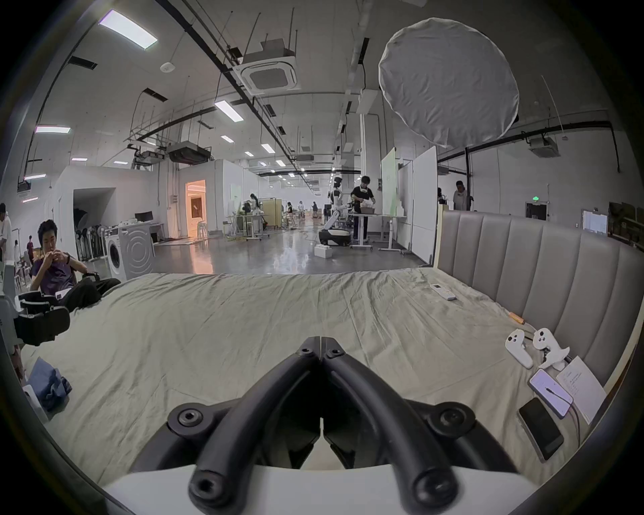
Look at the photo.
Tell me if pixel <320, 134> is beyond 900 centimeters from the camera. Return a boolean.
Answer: False
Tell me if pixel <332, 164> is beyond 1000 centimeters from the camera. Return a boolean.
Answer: False
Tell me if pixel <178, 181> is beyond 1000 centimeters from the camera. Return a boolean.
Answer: False
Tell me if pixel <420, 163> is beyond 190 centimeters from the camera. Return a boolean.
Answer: True
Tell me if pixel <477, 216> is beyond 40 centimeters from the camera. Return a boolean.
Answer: True
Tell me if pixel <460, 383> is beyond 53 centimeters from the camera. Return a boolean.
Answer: False
